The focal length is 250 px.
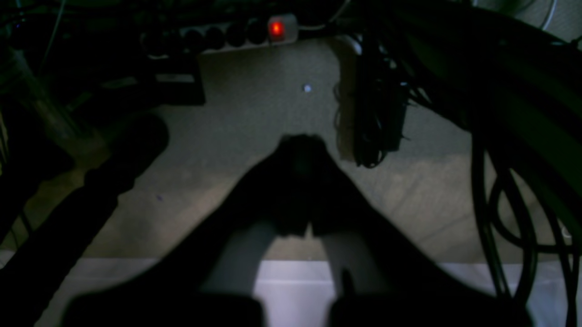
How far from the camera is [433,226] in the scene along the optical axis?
2.938 feet

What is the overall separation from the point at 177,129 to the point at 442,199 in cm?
87.5

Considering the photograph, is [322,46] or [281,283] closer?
[322,46]

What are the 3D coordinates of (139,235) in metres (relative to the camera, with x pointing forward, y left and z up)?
(1.036, 0.660, -0.293)

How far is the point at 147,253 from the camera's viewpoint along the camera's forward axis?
1108mm

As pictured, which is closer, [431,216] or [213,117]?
[213,117]

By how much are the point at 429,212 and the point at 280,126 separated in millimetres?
599

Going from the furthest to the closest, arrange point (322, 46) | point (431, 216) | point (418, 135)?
1. point (431, 216)
2. point (418, 135)
3. point (322, 46)

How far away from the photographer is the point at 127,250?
1106 mm

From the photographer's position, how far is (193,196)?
0.881m

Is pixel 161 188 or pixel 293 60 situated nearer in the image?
pixel 293 60

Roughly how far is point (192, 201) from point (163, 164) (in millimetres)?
172

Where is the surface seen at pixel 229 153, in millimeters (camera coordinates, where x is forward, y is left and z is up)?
(765, 204, 38)

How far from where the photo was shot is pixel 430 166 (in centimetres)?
75.5

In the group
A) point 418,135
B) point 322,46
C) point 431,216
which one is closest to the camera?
point 322,46

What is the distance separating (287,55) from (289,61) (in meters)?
0.015

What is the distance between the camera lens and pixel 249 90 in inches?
25.50

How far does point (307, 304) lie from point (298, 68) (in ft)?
2.607

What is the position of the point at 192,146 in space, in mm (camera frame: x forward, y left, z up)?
(760, 318, 60)

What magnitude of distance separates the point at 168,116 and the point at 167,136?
72 millimetres

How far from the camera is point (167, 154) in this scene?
0.783 metres

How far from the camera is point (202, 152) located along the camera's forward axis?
76.8cm

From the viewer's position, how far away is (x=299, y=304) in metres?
0.890
